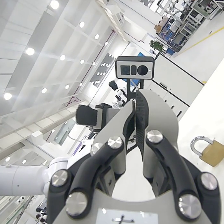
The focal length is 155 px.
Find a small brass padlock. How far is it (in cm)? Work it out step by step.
Location: (215, 155)
Edge pixels: (201, 160), (214, 139)
Size in pixels = sqrt((214 - 201)^2 + (160 - 139)^2) = 25 px
True size: about 4.4 cm
Distance = focal length * true size / size in pixels = 155 * 4.4 / 25 = 27.3 cm
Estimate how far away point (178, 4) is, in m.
5.188
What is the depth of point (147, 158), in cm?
8.8
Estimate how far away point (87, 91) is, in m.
6.263
